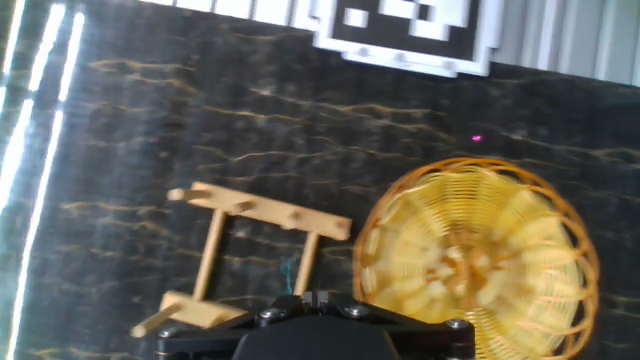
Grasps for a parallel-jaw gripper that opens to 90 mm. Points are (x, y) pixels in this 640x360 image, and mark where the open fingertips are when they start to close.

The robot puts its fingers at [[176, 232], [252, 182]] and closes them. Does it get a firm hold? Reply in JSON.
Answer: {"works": false, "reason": "slips"}

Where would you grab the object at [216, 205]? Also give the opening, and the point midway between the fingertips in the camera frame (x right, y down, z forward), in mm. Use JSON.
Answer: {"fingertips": [[176, 187], [251, 212]], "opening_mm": 75, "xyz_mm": [-103, 23, 424]}

